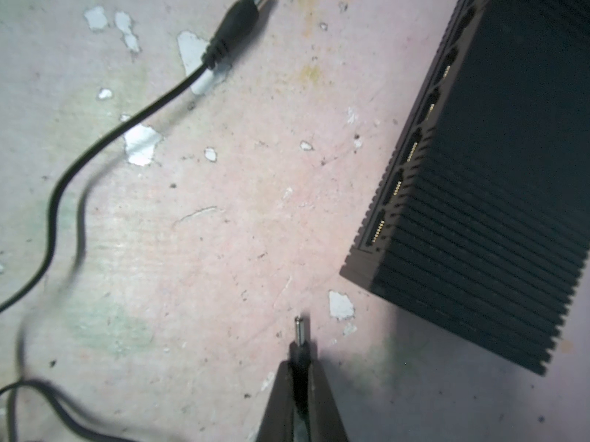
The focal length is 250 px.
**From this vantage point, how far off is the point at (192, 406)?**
0.093 metres

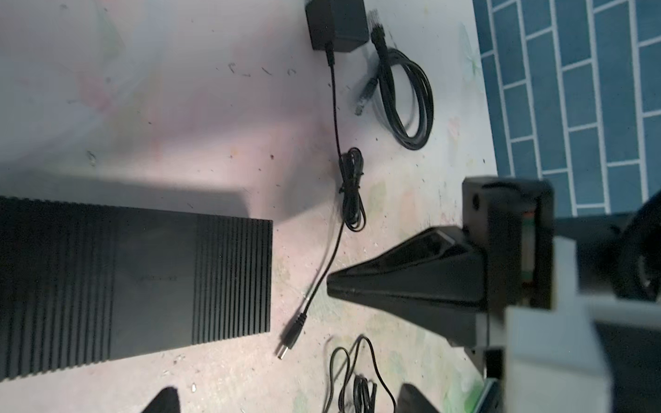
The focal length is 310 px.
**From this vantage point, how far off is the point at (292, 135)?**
0.250 metres

